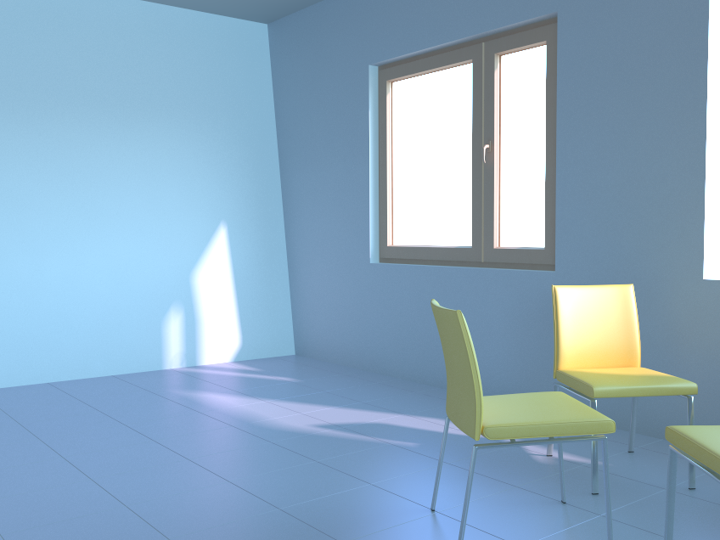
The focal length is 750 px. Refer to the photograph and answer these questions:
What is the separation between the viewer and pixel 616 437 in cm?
332

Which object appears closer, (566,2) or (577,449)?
(577,449)

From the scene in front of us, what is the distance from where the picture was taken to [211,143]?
5390 mm

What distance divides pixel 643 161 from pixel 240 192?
304 cm

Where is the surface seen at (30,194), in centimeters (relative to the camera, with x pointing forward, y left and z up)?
(461, 200, 46)

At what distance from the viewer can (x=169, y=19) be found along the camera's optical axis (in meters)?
5.28

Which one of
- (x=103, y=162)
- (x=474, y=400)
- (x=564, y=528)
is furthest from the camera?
(x=103, y=162)

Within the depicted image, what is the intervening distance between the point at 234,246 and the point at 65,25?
180cm

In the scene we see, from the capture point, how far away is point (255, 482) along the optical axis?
9.07 feet

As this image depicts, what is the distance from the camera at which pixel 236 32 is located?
560 cm

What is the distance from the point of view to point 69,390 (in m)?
4.43

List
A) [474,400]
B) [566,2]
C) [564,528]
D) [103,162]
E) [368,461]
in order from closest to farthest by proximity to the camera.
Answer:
[474,400], [564,528], [368,461], [566,2], [103,162]

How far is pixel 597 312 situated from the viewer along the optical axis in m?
3.01

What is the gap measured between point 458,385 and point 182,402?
2.29 meters

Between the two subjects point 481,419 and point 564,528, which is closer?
point 481,419

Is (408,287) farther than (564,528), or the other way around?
(408,287)

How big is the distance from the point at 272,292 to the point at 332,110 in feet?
4.59

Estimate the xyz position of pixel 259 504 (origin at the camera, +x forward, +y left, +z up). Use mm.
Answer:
(2543, 340, -794)

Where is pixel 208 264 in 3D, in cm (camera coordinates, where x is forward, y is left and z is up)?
(528, 106, 4)

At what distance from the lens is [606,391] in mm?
2587

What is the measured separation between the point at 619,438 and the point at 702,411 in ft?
1.21

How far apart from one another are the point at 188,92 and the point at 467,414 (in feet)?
12.7

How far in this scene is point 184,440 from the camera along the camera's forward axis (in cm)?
334
